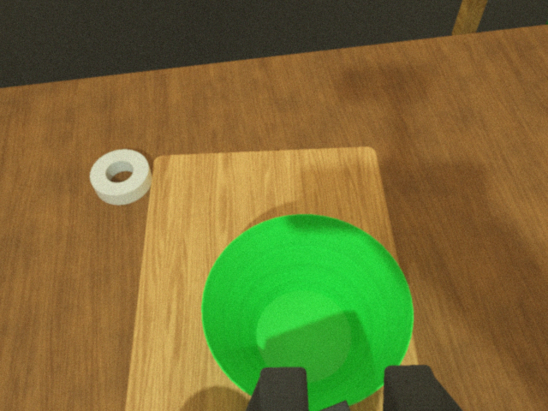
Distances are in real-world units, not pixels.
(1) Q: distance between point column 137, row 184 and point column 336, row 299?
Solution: 10.0 inches
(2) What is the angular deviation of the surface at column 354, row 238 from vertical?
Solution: 26 deg
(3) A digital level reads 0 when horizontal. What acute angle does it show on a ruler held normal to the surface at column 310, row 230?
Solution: 27 deg
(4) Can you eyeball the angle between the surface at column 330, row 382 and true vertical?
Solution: 30 deg
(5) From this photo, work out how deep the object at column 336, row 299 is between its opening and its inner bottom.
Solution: 3.0 inches
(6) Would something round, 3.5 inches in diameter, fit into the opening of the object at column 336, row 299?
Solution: Yes
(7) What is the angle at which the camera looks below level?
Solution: 56 deg
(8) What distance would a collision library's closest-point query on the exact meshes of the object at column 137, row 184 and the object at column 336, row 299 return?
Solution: 6.6 inches
